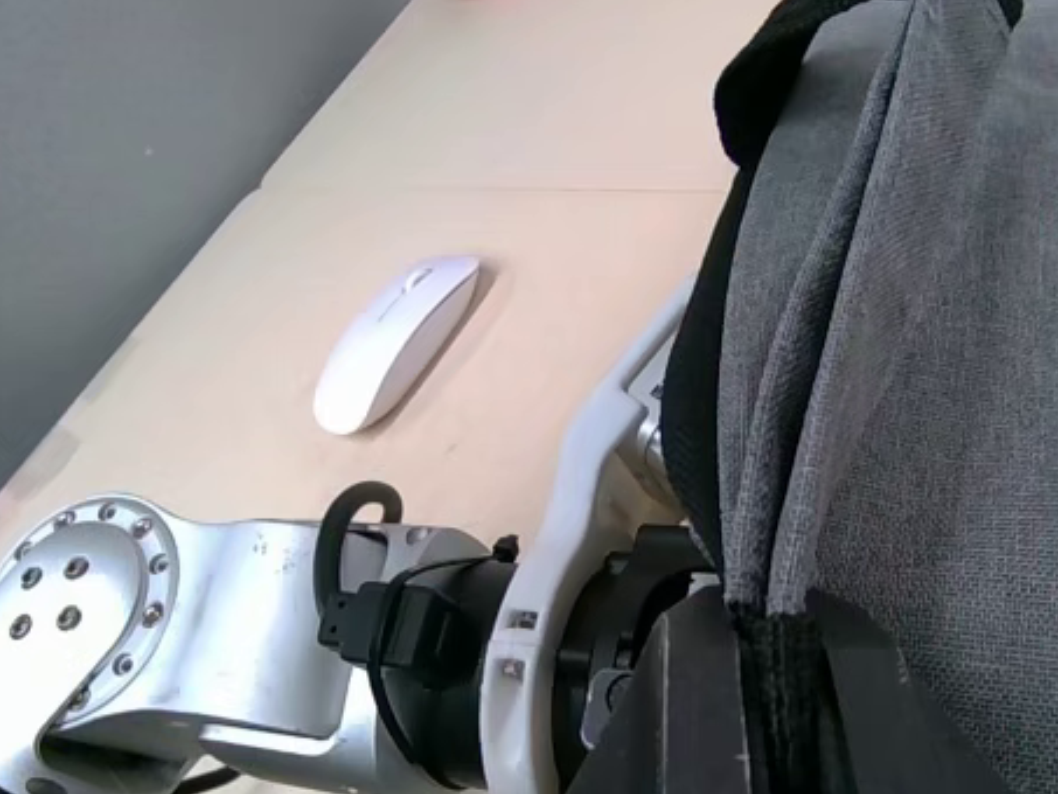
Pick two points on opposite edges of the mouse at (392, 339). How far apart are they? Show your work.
Actual size ≈ 10.6 cm
Opposite edges: (325, 426), (457, 257)
Apparent size = √((457 − 325)² + (426 − 257)²) = 214 px
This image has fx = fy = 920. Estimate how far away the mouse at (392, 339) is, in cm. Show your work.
Distance = focal length × actual size ÷ apparent size = 920 × 10.6 ÷ 214 = 45.6 cm
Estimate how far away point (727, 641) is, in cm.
7.9
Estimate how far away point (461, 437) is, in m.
0.384
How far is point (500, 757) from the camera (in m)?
0.162
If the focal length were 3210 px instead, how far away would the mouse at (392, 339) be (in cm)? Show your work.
Distance = focal length × actual size ÷ apparent size = 3210 × 10.6 ÷ 214 = 159.0 cm
